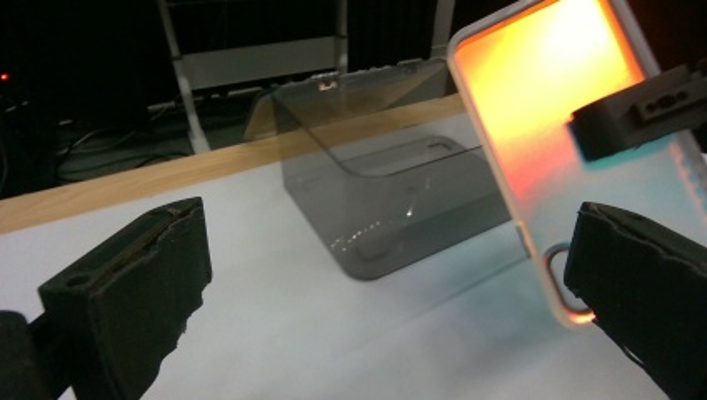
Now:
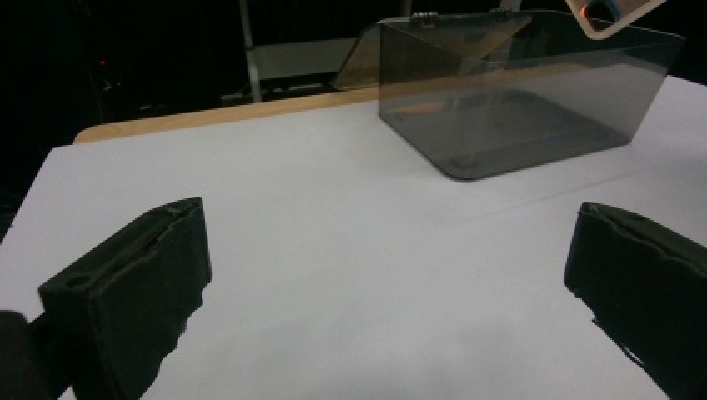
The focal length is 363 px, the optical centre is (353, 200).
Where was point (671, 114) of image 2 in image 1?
hidden
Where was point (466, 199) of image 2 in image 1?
[367, 307]
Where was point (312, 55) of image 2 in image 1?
[247, 61]
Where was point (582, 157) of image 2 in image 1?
[495, 229]
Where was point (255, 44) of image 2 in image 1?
[183, 53]
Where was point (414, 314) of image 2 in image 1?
out of view
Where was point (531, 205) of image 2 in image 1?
[436, 310]
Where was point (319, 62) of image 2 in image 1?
[255, 68]
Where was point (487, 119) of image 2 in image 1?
[381, 225]
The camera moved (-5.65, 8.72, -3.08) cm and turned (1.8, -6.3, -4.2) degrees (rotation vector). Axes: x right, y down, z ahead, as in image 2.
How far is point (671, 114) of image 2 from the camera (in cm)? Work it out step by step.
Match in image 1: hidden, so can't triangulate
Depth by eye ~ 42.7 cm
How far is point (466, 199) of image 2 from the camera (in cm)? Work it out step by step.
Match in image 1: (367, 307)
Lens distortion: small
Without the rotation = (367, 307) rotated by (-1.8, 6.3, 4.2) degrees = (399, 323)
Disparity in y = 323 - 199 = 124 px
Pixels from centre = 323 - 200 = 123 px
Depth = (focal length * move down - pixels from centre * move ahead) / disparity = (363 * 8.72 - 123 * (-3.08)) / 124 = (3165.36 - (-378.84)) / 124 = 3544.2 / 124 = 28.6 cm
